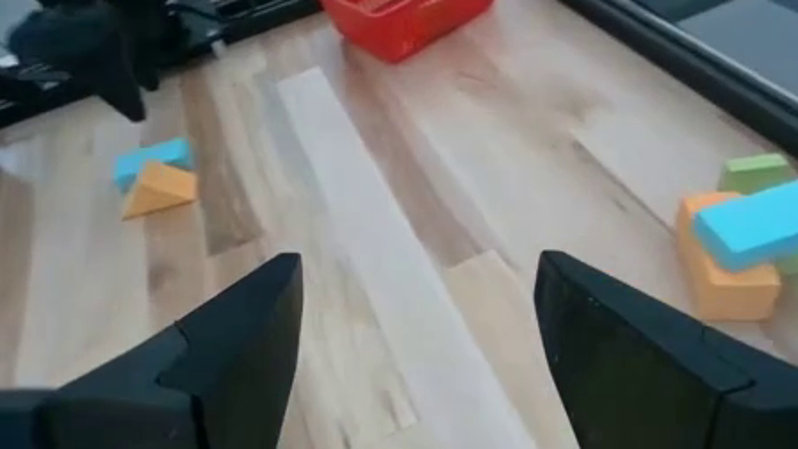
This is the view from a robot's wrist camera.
Along the gripper's pointing direction, how far is the fingertip plane from the cyan cube @ (784, 220) in m? Roughly is fine.
Answer:
0.15
How far to go forward till I'm level with the green block @ (757, 173) in m? Roughly is fine.
Answer:
0.20
Find the depth of the orange block @ (164, 187). Answer in m. Roughly is fine.
Answer:
0.43
What's the horizontal offset of the green block @ (757, 173) from the tool tip in this view in m? Roughly is fine. Use signs: + is right.
Answer:
0.20
